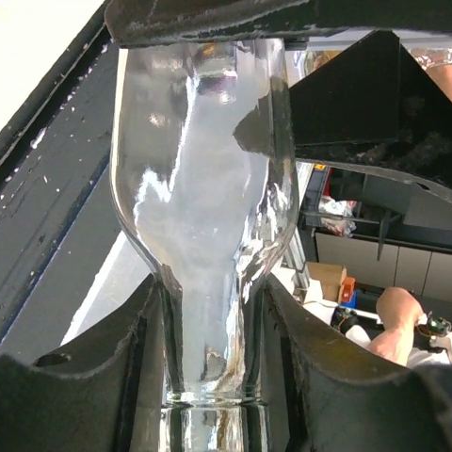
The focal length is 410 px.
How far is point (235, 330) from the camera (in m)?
0.11
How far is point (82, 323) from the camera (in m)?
0.34
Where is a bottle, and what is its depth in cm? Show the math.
Position in the image: (201, 169)
Edges: (139, 251), (287, 242)
Apparent size = √((287 - 139)² + (251 - 242)²) = 148 px
Real size ≈ 4.3 cm
Distance = focal length · real size / apparent size = 410 · 4.3 / 148 = 11.9 cm
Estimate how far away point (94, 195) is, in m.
0.33
